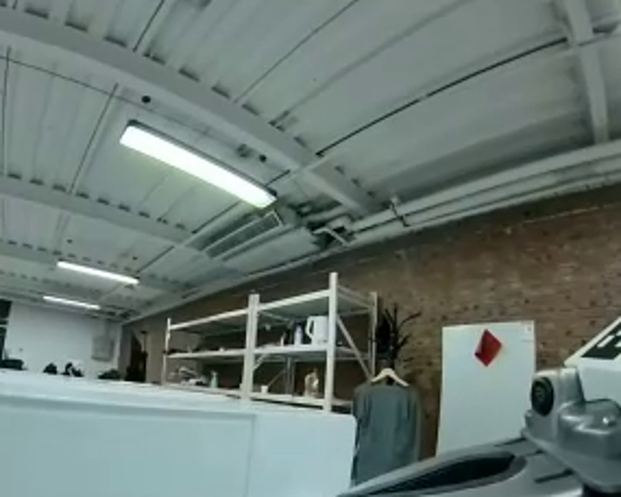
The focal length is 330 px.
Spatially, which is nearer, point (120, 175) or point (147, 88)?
point (147, 88)

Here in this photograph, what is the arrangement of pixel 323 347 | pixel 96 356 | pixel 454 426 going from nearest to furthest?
pixel 454 426, pixel 323 347, pixel 96 356

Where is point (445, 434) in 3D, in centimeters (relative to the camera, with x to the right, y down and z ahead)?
(83.9, 99.3, 173.8)

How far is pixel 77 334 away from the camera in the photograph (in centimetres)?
363.4

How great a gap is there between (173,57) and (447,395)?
8.232ft

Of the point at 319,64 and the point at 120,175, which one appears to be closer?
the point at 319,64

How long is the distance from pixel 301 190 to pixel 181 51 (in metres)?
1.525

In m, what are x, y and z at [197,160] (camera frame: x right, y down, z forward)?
(-0.702, -0.604, 2.132)

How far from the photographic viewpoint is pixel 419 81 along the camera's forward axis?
2.114m

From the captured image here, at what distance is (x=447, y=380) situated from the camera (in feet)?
6.124

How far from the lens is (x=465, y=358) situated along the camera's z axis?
1864mm

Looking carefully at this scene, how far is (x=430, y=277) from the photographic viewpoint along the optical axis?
2741 millimetres

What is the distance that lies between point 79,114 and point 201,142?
3.069ft

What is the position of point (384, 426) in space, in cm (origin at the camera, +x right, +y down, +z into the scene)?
(55.3, 112.8, 204.3)

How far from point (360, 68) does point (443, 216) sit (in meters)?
1.240

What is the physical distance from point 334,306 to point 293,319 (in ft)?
2.671

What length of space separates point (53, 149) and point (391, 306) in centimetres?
314.8

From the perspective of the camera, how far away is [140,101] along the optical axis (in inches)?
81.88

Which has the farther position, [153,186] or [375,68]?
[153,186]

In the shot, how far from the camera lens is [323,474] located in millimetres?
166

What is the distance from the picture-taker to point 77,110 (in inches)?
80.39

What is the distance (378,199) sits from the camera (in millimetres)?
3205

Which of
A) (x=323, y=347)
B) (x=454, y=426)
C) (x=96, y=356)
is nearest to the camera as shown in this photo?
(x=454, y=426)
